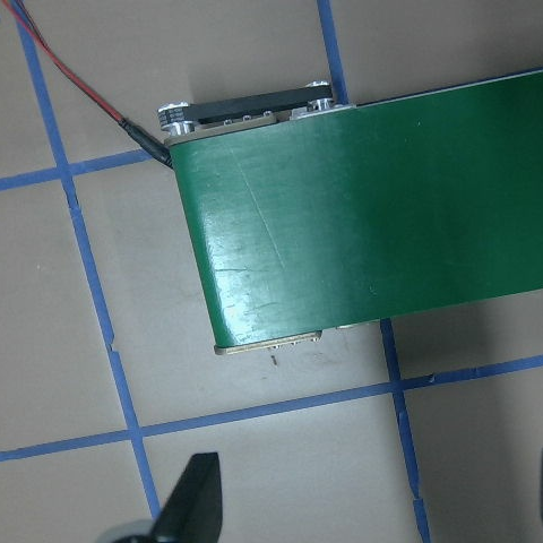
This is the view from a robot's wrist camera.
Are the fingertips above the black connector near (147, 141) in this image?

no

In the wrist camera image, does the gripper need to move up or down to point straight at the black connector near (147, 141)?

up

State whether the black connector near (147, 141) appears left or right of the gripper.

left

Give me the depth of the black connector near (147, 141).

42.8 cm

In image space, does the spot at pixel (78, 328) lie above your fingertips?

yes

